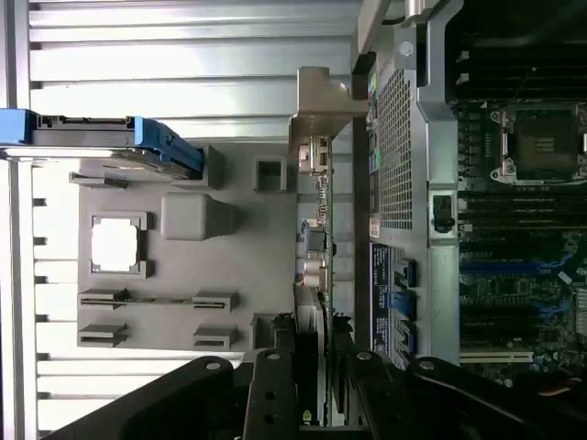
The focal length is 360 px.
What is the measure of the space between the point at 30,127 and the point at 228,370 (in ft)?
0.623

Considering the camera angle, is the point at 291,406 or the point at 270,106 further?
the point at 270,106

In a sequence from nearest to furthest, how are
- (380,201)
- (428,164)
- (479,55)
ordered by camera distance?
(428,164) → (380,201) → (479,55)

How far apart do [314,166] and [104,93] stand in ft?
1.027

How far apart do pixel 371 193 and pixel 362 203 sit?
1.6cm

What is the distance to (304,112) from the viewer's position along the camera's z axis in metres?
0.116

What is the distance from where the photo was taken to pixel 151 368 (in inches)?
14.35

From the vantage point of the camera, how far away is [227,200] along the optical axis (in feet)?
1.162

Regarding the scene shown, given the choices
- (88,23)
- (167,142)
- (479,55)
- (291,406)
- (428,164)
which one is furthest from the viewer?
(88,23)

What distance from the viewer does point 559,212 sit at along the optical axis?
33.5 centimetres

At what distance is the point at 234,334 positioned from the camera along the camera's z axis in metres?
0.348

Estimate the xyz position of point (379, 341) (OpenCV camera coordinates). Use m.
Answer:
(0.082, 0.111, 0.341)

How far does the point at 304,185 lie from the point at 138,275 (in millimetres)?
181

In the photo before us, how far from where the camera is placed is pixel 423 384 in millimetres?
97

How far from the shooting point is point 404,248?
23.5cm

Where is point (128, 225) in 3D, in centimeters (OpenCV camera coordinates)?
(-15.4, 0.1, 33.9)

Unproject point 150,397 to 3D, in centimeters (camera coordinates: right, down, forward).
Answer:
(-3.3, 4.0, 8.4)

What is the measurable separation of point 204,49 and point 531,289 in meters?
0.394

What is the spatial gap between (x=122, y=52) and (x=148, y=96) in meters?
0.053

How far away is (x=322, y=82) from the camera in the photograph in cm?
11.6

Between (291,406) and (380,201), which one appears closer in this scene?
(291,406)

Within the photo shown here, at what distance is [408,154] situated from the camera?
222mm

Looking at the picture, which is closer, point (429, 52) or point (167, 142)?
point (429, 52)
